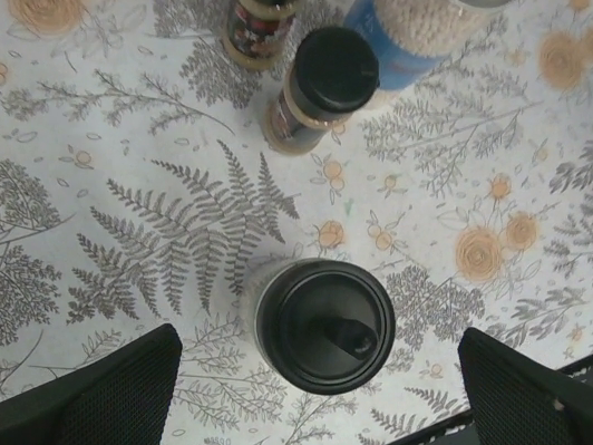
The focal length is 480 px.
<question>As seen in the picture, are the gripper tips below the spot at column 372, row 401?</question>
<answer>Nope.</answer>
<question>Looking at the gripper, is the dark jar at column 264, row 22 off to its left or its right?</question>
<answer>left</answer>
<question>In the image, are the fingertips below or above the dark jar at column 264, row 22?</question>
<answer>Below.</answer>
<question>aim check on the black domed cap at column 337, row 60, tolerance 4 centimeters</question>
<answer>Yep.</answer>
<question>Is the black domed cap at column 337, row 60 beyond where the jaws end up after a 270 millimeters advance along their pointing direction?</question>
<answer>Nope.</answer>
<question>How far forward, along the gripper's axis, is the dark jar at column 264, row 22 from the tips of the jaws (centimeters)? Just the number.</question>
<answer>18.5</answer>
